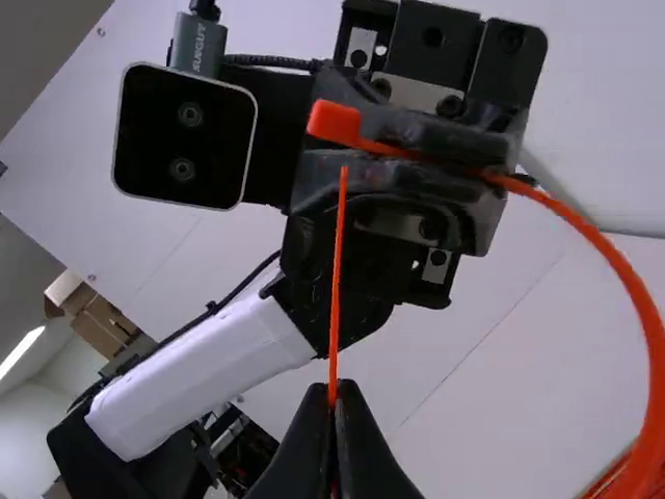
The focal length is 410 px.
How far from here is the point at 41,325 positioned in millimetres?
3472

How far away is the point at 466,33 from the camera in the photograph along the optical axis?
0.457 ft

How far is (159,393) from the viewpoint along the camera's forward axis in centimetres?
27.6

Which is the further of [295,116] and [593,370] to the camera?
[593,370]

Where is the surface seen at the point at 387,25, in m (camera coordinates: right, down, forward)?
(0.019, -0.083, 0.147)

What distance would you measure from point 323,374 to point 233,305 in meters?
0.634

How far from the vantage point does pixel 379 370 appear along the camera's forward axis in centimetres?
86.4

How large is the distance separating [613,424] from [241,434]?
156.3cm

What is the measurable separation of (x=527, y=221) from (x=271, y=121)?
30.26 inches

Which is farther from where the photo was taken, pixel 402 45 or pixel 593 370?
pixel 593 370

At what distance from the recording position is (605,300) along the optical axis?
66.2 centimetres

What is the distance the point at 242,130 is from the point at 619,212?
2.635 ft

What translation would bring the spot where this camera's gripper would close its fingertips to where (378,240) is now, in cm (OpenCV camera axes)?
(1.7, -4.0, 6.5)

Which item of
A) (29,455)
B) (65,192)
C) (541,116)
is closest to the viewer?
(541,116)

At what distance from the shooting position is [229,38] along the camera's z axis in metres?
0.778

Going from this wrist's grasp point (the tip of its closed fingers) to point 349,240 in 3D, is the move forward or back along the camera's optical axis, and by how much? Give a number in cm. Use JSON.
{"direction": "forward", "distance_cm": 6.6}

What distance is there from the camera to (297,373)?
86.0 centimetres

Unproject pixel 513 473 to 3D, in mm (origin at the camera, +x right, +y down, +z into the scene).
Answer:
(252, 307, 565)

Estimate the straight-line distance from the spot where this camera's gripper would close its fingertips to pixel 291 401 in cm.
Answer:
82.7

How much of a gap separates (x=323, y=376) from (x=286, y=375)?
7.9 cm

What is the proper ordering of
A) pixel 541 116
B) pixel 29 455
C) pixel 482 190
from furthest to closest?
1. pixel 29 455
2. pixel 541 116
3. pixel 482 190

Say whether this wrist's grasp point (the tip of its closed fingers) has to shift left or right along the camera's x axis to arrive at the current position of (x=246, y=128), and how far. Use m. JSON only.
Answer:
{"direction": "left", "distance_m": 0.033}

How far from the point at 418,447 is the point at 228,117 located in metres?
0.781

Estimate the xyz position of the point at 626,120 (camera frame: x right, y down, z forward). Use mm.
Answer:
(394, -181, 544)

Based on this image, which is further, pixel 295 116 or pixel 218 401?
pixel 218 401

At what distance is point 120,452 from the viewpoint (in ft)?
0.939

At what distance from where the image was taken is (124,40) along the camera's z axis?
0.773 meters
